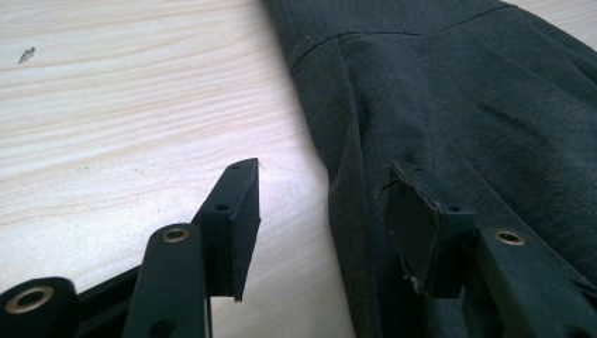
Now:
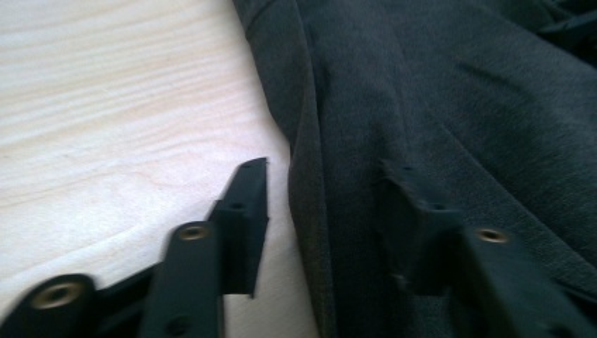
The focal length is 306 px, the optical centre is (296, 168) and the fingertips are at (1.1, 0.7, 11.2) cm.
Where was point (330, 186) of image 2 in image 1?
[370, 207]
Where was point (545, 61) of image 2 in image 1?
[559, 109]
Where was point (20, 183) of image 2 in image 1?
[98, 191]
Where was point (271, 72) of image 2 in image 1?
[315, 105]
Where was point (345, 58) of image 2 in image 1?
[383, 97]
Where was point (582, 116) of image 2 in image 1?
[591, 160]
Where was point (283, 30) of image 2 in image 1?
[327, 70]
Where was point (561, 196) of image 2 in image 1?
[571, 227]
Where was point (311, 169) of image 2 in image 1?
[356, 192]
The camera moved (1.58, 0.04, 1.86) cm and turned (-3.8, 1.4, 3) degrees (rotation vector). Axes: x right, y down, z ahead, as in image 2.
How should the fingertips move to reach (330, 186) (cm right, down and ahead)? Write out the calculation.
Same point in image 1: (370, 207)
Lens distortion: small
Without the rotation = (370, 207) rotated by (3.8, -1.4, -3) degrees = (363, 183)
Parallax in x = 363 − 330 = 33 px
Pixels from centre = 363 − 296 = 67 px
Depth = (focal length × move right − pixels from centre × move ahead) / parallax = (306 × 1.58 − 67 × 1.86) / 33 = (483.48 − 124.62) / 33 = 358.86 / 33 = 10.9 cm
Right of the camera = (x − centre x) × depth / focal length = (330 − 296) × 10.9 / 306 = 1.2 cm
Down from the camera = (y − centre y) × depth / focal length = (186 − 168) × 10.9 / 306 = 0.6 cm
From the fingertips = (right, down, depth) − fingertips = (1.2, 0.6, 10.9) − (1.1, 0.7, 11.2) = (0.1, -0.1, -0.3) cm
Between the fingers? yes
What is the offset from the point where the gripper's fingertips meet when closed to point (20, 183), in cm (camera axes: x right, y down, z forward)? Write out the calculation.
Same point in image 1: (98, 191)
Lens distortion: small
Without the rotation = (98, 191) rotated by (3.8, -1.4, -3) degrees = (89, 182)
Parallax in x = 89 − 20 = 69 px
Pixels from centre = 89 − 296 = -207 px
Depth = (focal length × move right − pixels from centre × move ahead) / parallax = (306 × 1.58 − (-207) × 1.86) / 69 = (483.48 − (-385.02)) / 69 = 868.5 / 69 = 12.6 cm
Right of the camera = (x − centre x) × depth / focal length = (20 − 296) × 12.6 / 306 = -11.4 cm
Down from the camera = (y − centre y) × depth / focal length = (183 − 168) × 12.6 / 306 = 0.6 cm
From the fingertips = (right, down, depth) − fingertips = (-11.4, 0.6, 12.6) − (1.1, 0.7, 11.2) = (-12.5, -0.1, 1.4) cm
Between the fingers? no
